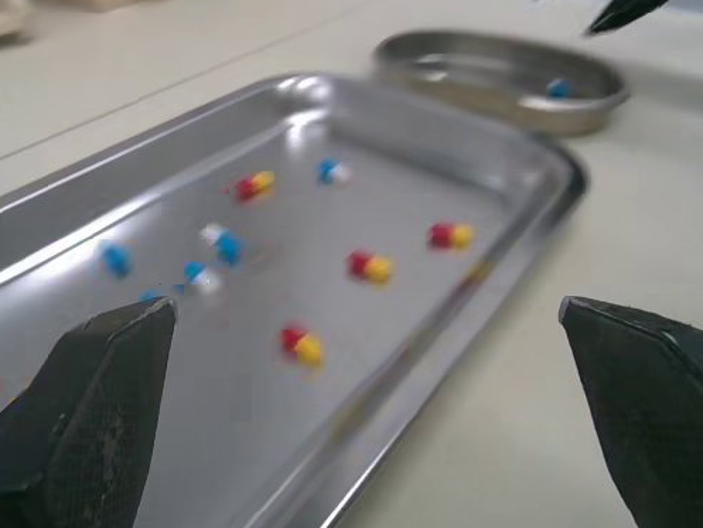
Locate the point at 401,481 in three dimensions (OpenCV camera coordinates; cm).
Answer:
(1.5, 6.6, 16.9)

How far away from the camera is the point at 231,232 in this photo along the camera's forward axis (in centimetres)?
26.8

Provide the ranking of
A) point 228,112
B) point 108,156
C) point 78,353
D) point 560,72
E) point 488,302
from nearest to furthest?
point 78,353
point 488,302
point 108,156
point 228,112
point 560,72

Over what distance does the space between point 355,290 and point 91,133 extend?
210mm

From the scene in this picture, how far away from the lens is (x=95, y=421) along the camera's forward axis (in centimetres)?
6.5

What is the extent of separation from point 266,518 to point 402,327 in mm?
91

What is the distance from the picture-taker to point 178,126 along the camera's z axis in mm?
304

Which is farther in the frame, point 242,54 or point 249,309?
point 242,54

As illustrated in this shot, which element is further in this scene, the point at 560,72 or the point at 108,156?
the point at 560,72

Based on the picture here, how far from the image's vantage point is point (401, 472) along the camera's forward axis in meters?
0.17

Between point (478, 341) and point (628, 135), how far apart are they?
0.21 m

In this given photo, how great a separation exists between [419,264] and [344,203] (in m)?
0.06

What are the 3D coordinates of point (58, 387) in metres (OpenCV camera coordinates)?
(-0.035, 0.015, 0.064)

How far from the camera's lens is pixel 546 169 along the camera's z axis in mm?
286

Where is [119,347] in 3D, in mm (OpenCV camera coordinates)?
(-31, 11, 74)

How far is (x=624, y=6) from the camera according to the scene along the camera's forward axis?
349 millimetres

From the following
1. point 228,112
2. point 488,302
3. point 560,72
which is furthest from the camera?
point 560,72

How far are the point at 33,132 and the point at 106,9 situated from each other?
10.42 inches

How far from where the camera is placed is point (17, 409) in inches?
2.40

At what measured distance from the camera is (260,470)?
6.77 inches

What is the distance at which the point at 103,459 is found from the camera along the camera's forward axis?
0.07 metres

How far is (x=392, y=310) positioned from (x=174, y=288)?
93 mm
